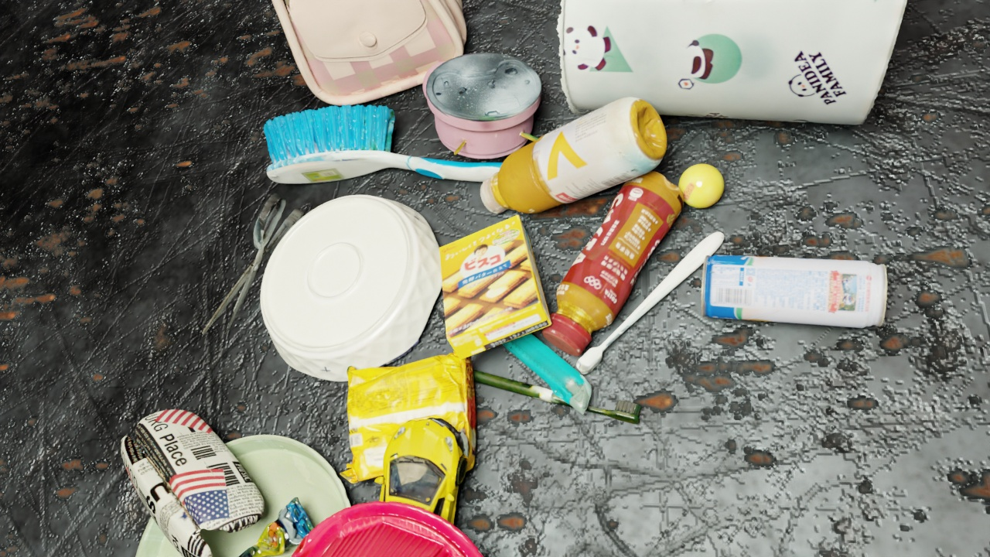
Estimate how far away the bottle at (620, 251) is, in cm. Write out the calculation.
Edges: (666, 178), (557, 348)
Actual size across the view: about 18.0 cm
Size in the image = sqrt((666 - 557)^2 + (348 - 178)^2) = 202 px
Focal length: about 710 px
Depth = focal length * actual size / size in the image = 710 * 18.0 / 202 = 63.3 cm
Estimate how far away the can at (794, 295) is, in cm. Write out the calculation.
Edges: (701, 287), (886, 295)
Actual size across the view: about 15.0 cm
Size in the image = sqrt((886 - 701)^2 + (295 - 287)^2) = 185 px
Depth = focal length * actual size / size in the image = 710 * 15.0 / 185 = 57.6 cm
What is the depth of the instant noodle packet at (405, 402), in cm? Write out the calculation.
Edges: (347, 416), (475, 416)
Actual size across the view: about 11.5 cm
Size in the image = 475 - 347 = 128 px
Depth = focal length * actual size / size in the image = 710 * 11.5 / 128 = 63.8 cm
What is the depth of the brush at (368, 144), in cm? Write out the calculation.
Edges: (267, 168), (500, 166)
Actual size across the view: about 25.8 cm
Size in the image = sqrt((500 - 267)^2 + (168 - 166)^2) = 233 px
Depth = focal length * actual size / size in the image = 710 * 25.8 / 233 = 78.6 cm
